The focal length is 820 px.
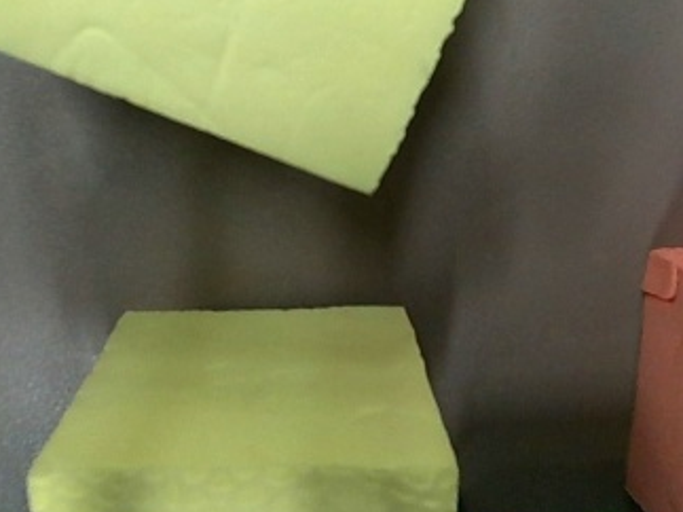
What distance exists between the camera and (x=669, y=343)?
18.0 centimetres

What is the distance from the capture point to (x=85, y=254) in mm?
164

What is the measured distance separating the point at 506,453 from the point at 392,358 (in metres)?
0.063

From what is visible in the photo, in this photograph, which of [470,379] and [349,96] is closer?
[349,96]

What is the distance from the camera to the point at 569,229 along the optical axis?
0.179 m

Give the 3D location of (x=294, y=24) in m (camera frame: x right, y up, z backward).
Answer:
(-0.006, 0.029, -0.099)

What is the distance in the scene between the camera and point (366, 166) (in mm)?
106

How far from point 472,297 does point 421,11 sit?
0.091 m

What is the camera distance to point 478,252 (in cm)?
17.8

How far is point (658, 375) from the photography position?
18.4cm

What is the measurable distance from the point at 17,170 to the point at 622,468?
0.506 ft

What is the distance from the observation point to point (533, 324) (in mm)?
186

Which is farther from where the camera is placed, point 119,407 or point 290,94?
point 119,407

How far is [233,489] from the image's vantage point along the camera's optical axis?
0.114 meters

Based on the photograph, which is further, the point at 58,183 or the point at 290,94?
the point at 58,183

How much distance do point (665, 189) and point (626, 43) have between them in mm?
34

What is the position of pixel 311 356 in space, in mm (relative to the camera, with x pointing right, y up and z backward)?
(-5, -18, -147)

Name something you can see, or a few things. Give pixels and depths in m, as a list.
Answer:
- yellow block (250, 485): 0.114 m
